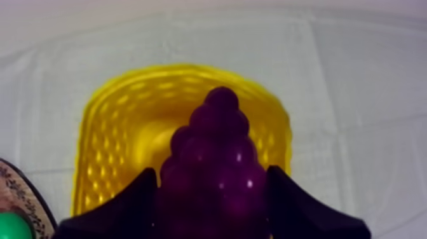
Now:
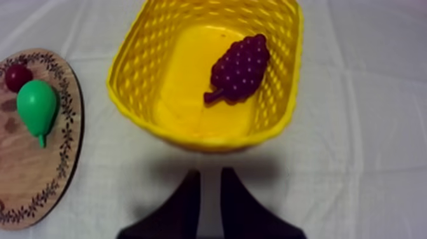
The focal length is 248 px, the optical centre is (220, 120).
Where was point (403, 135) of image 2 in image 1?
[398, 192]
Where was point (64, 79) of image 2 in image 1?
[28, 200]
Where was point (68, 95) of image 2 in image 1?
[39, 220]
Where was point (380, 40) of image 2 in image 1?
[378, 78]
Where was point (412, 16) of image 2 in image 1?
[411, 26]
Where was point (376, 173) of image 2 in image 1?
out of view
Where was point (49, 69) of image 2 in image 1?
[9, 186]
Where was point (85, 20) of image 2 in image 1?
[27, 114]
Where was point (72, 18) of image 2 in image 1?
[13, 111]
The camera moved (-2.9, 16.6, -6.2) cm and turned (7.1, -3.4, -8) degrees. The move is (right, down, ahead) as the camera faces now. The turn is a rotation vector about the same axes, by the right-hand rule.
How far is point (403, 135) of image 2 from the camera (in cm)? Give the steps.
Same point in image 1: (398, 192)
Lens distortion: too large to triangulate
Depth by eye ≈ 33.3 cm
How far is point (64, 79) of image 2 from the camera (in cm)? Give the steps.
Same point in image 1: (28, 200)
Lens distortion: too large to triangulate
Depth by eye ≈ 31.3 cm
